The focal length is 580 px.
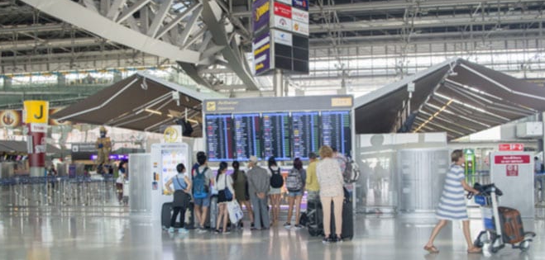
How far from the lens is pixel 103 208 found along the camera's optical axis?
50.2 ft

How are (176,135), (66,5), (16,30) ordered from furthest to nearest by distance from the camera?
(16,30), (66,5), (176,135)

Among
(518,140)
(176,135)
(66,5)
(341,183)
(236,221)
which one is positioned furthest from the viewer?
(518,140)

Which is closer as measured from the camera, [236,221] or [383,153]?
[236,221]

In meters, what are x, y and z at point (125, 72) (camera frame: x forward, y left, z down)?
(45.77, 11.59, -4.56)

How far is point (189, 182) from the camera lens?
10468mm

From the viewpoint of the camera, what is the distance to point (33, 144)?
28348 mm

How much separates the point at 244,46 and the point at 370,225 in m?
26.3

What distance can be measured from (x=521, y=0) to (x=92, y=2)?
60.6 feet

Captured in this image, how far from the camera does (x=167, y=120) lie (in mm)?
20555

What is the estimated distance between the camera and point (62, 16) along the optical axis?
17489 millimetres

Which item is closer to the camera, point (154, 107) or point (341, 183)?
point (341, 183)

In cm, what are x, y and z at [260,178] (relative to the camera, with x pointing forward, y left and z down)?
(1044, 21, 87)

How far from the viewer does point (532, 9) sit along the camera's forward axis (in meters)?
31.6

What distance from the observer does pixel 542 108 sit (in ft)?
56.0

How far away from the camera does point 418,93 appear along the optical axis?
16072 mm

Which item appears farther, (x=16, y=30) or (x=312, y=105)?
(x=16, y=30)

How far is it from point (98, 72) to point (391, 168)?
37.1 meters

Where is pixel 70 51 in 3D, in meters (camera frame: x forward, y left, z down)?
(42.62, 14.80, -5.76)

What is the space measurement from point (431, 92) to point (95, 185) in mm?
21050

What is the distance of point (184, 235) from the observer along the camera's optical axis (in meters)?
10.0

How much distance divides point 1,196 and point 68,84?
2368 cm

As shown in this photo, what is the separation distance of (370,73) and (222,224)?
35782 mm
